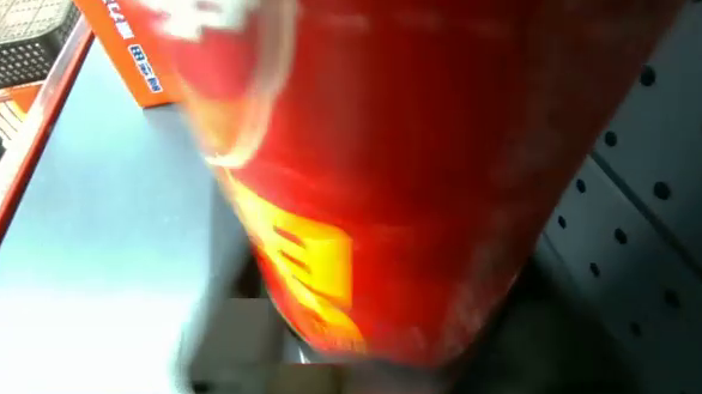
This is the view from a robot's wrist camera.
**Pixel (80, 244) and pixel (56, 103): which of them is farther from the lens?**
I'd go with pixel (56, 103).

**Camera distance of pixel (151, 140) (cm)? Roughly is fine.**
I'd estimate 27cm.

**Between pixel (606, 243) and pixel (40, 207), how much farther out is the latter (cm)? Roughly is fine.**
By about 9cm.

**Distance of pixel (594, 216) from the lens (cm)? Roughly is fine.**
Approximately 15cm.

**Estimate, in the real 3D scene, the distance from pixel (606, 243) to pixel (151, 140). In cm, please. Roughly is fine.**
27cm or so.

